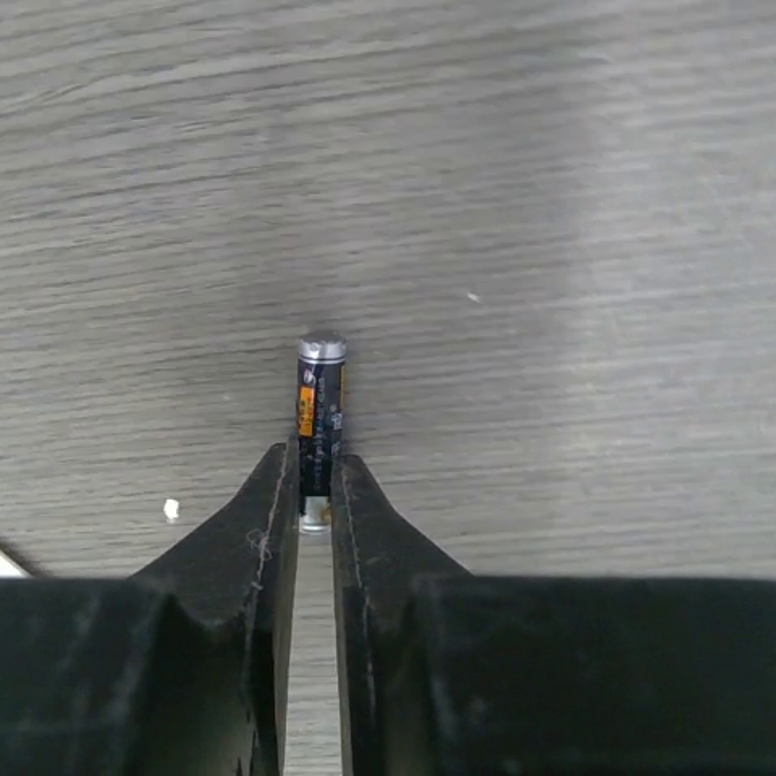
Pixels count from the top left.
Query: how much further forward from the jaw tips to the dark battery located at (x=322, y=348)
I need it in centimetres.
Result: It's 1.7 centimetres.
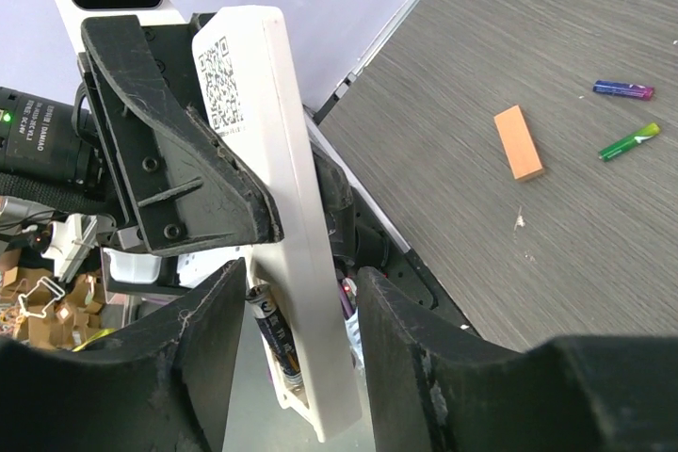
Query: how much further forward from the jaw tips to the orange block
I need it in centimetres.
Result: It's 25.8 centimetres.
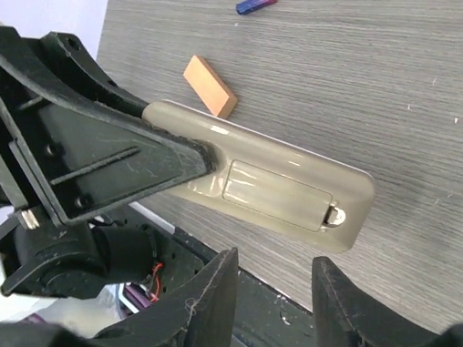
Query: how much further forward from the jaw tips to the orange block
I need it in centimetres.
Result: It's 25.4 centimetres.
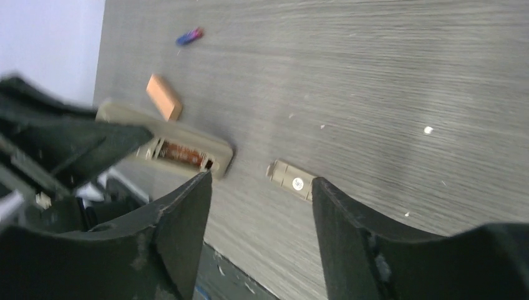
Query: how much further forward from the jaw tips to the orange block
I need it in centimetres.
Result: It's 21.0 centimetres.
